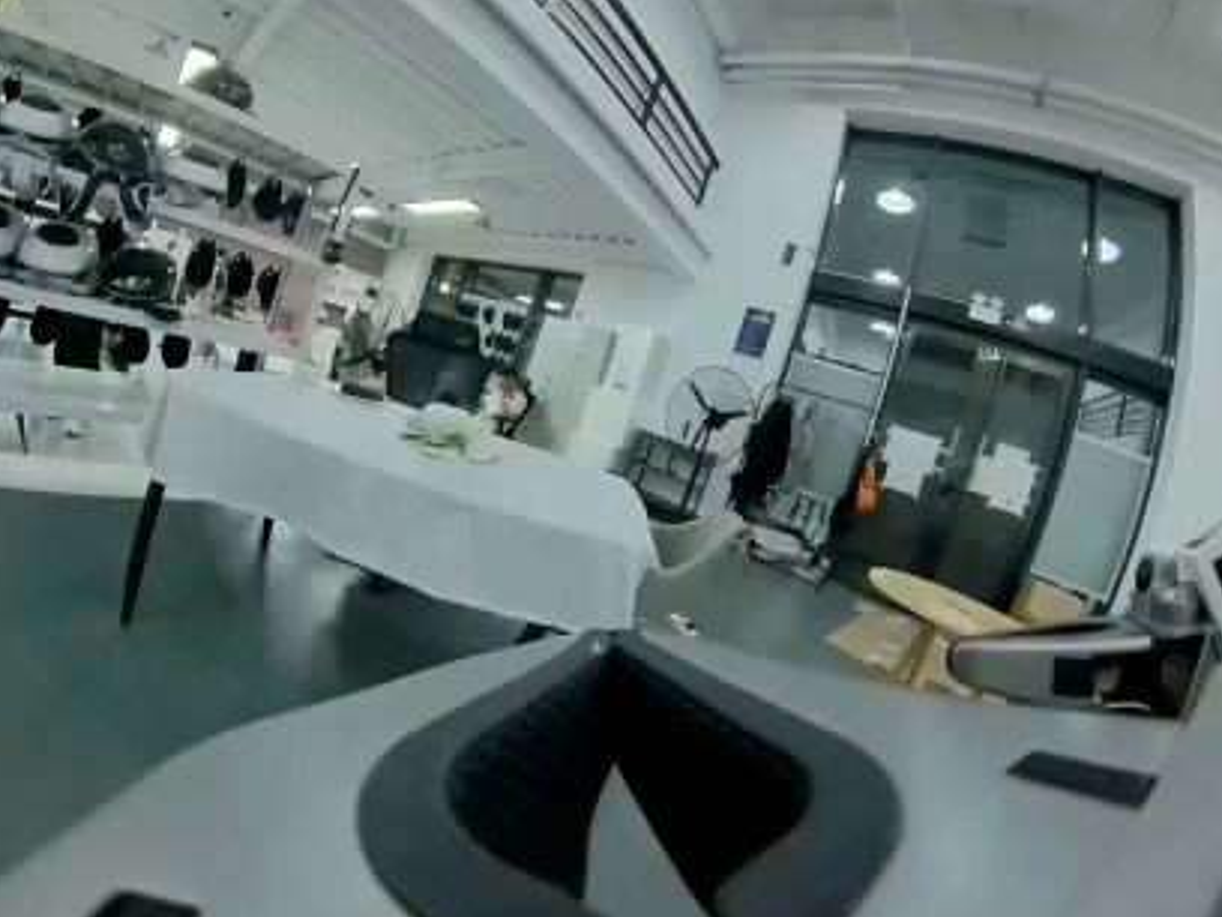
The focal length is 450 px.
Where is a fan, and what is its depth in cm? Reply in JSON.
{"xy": [708, 412], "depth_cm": 334.3}
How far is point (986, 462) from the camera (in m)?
3.091
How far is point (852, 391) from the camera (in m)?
3.727
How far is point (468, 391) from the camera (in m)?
2.135
